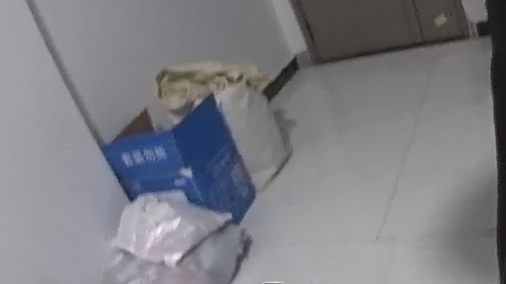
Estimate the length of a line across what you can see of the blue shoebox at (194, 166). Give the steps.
Actual size ≈ 35.5 cm
Endpoints: (129, 196), (236, 148)
Size in pixels = √((236 - 129)² + (196 - 148)²) = 117 px
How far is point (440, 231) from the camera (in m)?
1.141
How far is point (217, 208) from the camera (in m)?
1.387
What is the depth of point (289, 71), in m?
2.533
